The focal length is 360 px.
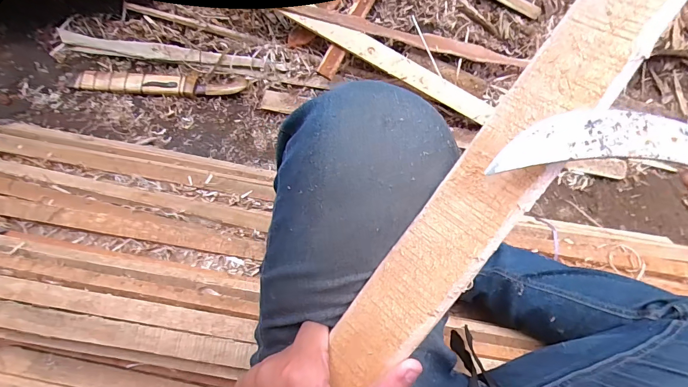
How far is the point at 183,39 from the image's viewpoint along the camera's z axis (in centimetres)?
100.5

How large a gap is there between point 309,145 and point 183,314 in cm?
39.1

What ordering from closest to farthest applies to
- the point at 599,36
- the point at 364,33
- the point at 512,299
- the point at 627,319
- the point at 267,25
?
the point at 599,36, the point at 627,319, the point at 512,299, the point at 364,33, the point at 267,25

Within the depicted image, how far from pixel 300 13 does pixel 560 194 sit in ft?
2.636

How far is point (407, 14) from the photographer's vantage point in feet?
3.051

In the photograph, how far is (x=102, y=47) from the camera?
3.351 ft

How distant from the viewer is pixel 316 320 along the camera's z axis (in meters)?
0.242

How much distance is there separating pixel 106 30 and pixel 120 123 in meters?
0.308

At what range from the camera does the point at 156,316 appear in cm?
49.6

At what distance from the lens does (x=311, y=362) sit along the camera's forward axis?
0.714 feet

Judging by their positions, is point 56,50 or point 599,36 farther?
point 56,50

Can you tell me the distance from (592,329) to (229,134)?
0.871 meters

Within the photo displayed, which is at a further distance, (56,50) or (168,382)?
(56,50)

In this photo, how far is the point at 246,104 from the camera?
101.6cm

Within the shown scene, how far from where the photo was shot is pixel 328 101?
0.761ft

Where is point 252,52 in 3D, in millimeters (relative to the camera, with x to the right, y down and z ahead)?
(-248, -384, 976)

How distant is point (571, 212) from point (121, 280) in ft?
3.204

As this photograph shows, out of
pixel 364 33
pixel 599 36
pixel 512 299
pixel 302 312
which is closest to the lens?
pixel 599 36

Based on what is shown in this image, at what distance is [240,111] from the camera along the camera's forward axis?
1.006 m

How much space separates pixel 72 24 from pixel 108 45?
0.412 feet

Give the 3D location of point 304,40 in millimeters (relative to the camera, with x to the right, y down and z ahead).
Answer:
(-106, -410, 967)

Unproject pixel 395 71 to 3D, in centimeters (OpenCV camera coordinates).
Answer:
(12.9, -30.6, 90.4)

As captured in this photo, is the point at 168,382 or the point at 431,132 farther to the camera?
the point at 168,382
